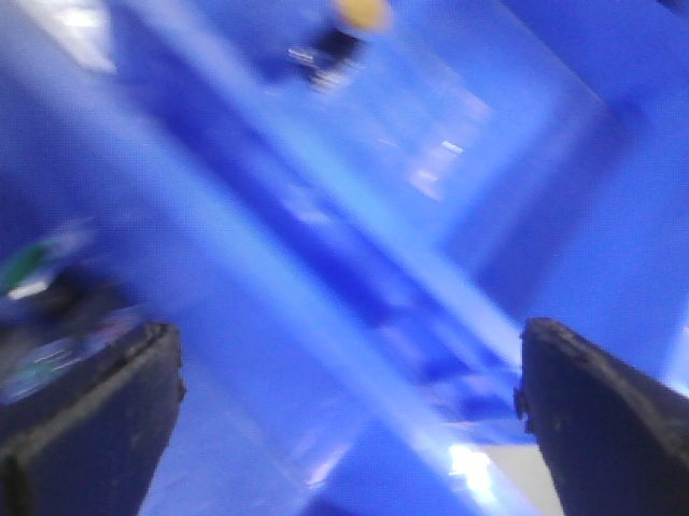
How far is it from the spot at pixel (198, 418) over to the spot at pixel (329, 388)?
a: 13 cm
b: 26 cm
a
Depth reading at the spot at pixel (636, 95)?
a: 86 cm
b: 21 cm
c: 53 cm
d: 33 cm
c
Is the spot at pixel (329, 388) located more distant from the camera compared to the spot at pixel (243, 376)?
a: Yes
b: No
b
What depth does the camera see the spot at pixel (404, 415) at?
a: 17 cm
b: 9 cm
a
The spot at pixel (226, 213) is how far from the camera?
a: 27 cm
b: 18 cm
b
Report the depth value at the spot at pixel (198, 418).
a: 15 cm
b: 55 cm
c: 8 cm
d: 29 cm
d
